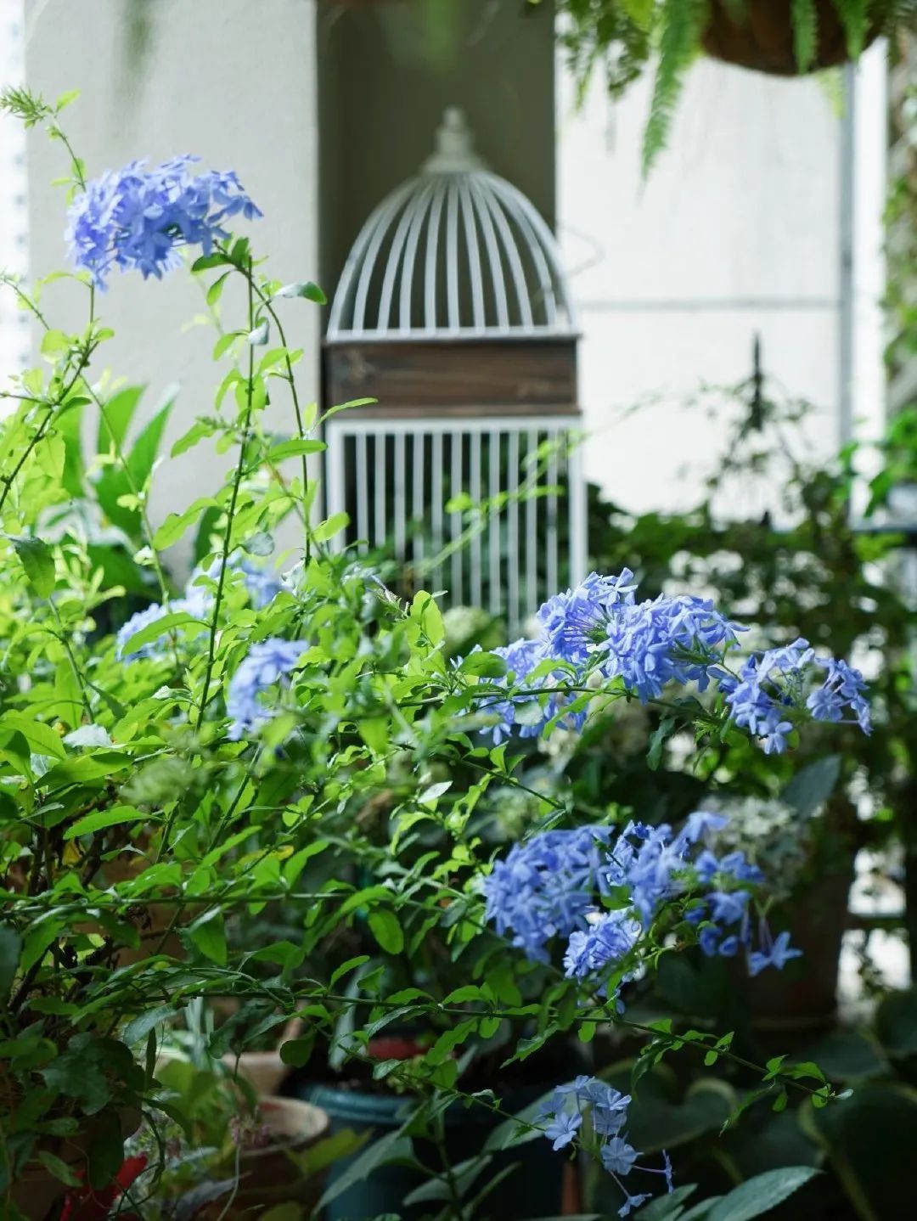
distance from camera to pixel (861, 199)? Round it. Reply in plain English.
The distance between the camera and pixel (861, 199) comes out to 3.7 m.
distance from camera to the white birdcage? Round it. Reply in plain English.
The distance between the camera and the white birdcage comes out to 2.4 m.
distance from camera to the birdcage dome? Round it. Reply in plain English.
The distance between the camera and the birdcage dome comes out to 2.5 m.
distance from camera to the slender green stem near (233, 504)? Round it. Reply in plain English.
The distance between the camera and the slender green stem near (233, 504) comes out to 1.4 m.
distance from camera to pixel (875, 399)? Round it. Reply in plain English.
The distance between the camera and pixel (875, 399) comes out to 3.8 m.
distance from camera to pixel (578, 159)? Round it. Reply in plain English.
The distance between the camera and pixel (578, 159) comes out to 3.5 m.
